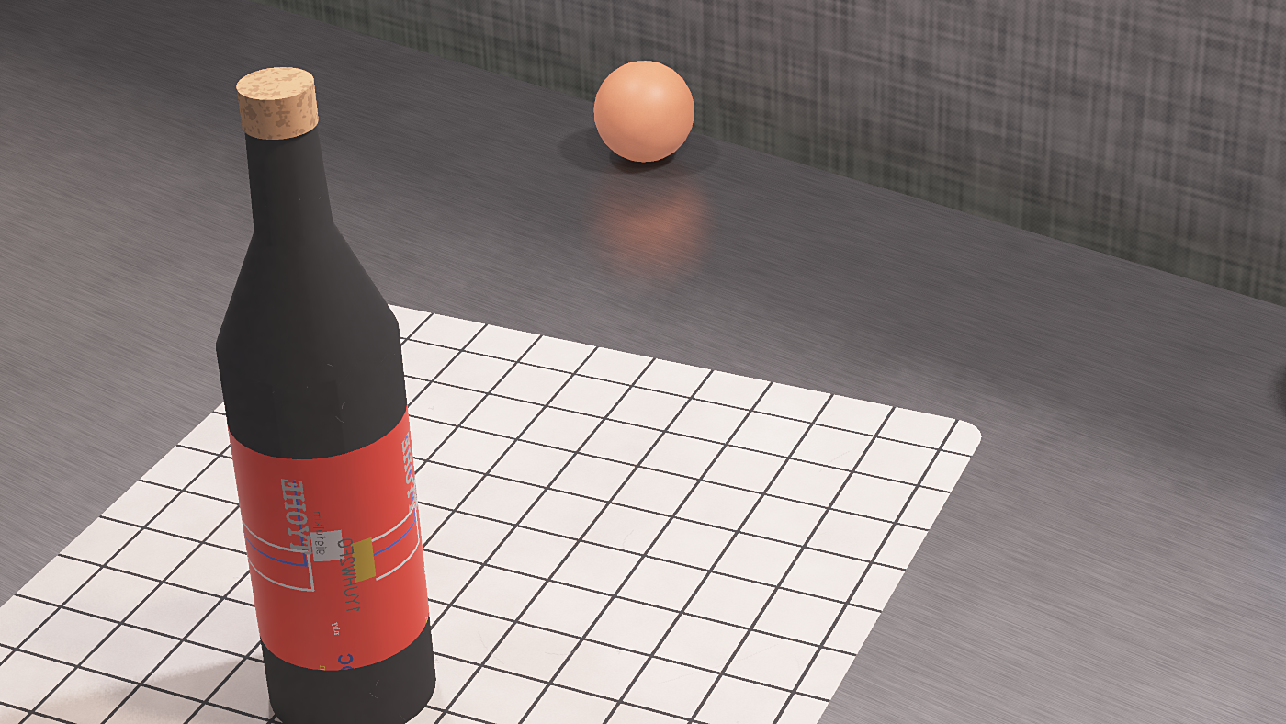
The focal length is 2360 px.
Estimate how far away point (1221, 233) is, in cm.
140.4
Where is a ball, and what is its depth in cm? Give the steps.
Pixel: (644, 111)
Edge pixels: (644, 61), (644, 161)
Apparent span = 161 - 61 = 100 px
Physical span ≈ 6.3 cm
Distance = focal length · physical span / apparent span = 2360 · 6.3 / 100 = 148.7 cm
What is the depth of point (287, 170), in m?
0.93
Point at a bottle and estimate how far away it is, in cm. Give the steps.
Pixel: (321, 440)
Edge pixels: (225, 408), (405, 388)
Apparent span = √((405 - 225)² + (408 - 388)²) = 181 px
Physical span ≈ 7.5 cm
Distance = focal length · physical span / apparent span = 2360 · 7.5 / 181 = 97.8 cm
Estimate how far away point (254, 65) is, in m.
1.67
